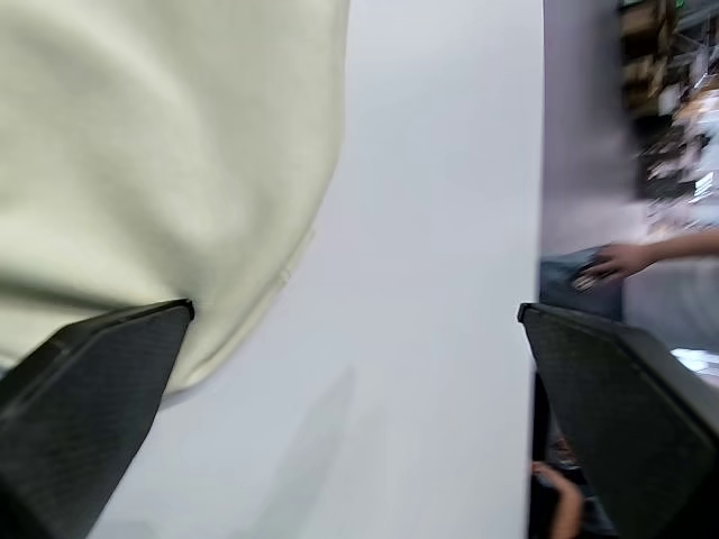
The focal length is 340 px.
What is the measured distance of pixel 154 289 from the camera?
9.2cm

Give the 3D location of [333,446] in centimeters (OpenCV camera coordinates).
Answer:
(-1.2, 6.9, 14.9)

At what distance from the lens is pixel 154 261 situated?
9.0 cm

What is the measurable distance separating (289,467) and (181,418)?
52mm

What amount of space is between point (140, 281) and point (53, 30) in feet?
0.19

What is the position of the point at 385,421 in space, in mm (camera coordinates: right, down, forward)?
(13, 69, 177)

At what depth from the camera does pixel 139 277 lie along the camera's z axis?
3.50 inches

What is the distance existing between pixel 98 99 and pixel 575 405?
0.13 m

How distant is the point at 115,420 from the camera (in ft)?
0.22

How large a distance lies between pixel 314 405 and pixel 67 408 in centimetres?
9.2

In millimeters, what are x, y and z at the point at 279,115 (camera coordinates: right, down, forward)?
(-26, -56, 109)

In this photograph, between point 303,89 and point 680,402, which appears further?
point 303,89

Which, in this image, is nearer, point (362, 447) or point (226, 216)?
point (226, 216)

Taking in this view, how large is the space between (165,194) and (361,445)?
135 millimetres

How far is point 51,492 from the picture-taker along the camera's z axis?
0.05 m

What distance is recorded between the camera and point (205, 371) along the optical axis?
10.2 cm

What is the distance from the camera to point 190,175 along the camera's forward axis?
0.09 meters

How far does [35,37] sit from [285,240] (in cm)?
7.3

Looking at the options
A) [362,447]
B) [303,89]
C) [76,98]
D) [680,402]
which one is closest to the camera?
[680,402]

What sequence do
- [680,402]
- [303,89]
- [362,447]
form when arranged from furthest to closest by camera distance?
[362,447], [303,89], [680,402]

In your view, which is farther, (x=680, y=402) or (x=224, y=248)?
(x=224, y=248)

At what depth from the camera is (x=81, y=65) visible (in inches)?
2.95

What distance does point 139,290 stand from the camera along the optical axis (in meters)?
0.09
